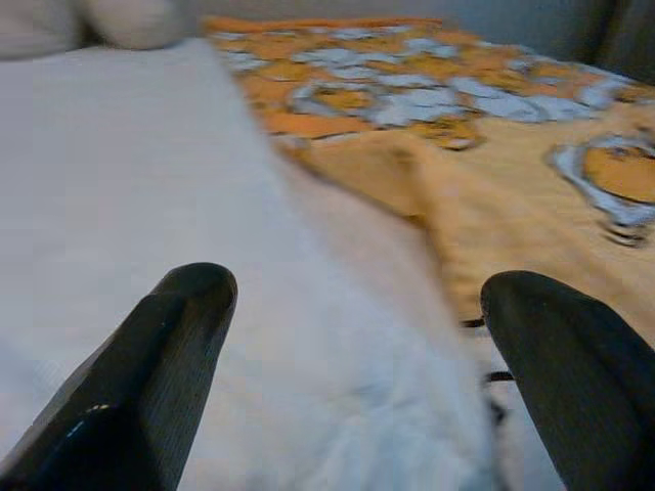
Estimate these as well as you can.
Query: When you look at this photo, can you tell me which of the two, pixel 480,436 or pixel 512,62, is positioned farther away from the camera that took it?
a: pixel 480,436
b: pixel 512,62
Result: b
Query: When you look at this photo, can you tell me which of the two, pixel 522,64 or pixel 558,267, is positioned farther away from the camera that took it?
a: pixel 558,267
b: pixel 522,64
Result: b
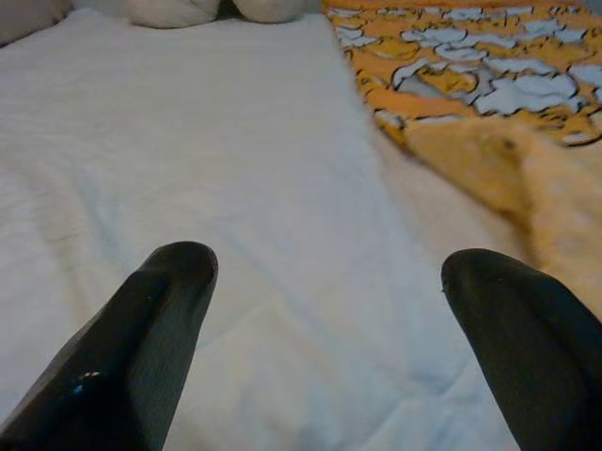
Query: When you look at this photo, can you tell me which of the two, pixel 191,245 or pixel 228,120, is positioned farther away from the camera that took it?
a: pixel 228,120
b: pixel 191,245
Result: a
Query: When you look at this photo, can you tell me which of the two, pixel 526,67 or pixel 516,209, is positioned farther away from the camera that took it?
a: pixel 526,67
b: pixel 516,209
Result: a
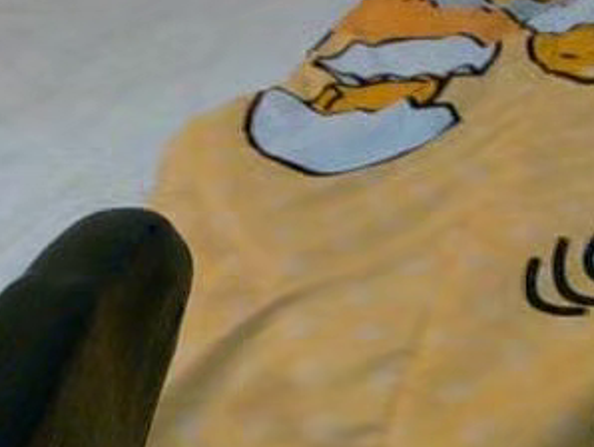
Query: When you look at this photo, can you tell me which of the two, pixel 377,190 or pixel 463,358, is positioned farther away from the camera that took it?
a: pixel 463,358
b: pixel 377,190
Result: b
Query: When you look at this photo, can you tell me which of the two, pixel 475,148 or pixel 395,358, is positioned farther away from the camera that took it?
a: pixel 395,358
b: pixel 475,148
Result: b
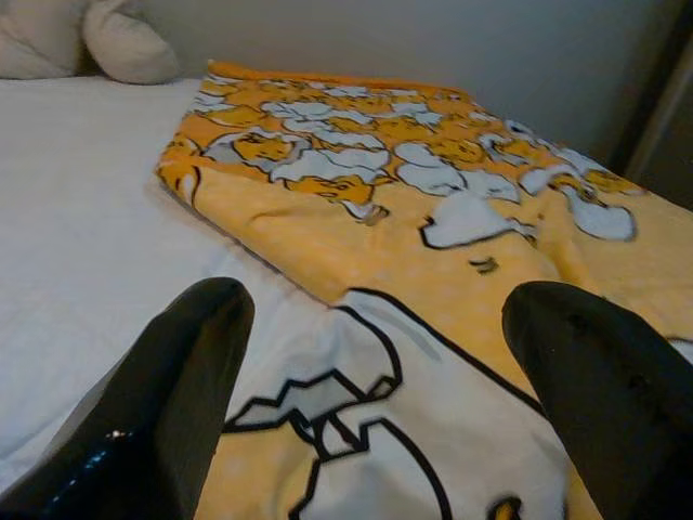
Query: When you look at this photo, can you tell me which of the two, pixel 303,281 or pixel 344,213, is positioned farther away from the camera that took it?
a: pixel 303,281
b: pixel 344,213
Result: b
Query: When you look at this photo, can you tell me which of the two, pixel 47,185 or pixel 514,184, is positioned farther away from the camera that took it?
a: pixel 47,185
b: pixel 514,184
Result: b
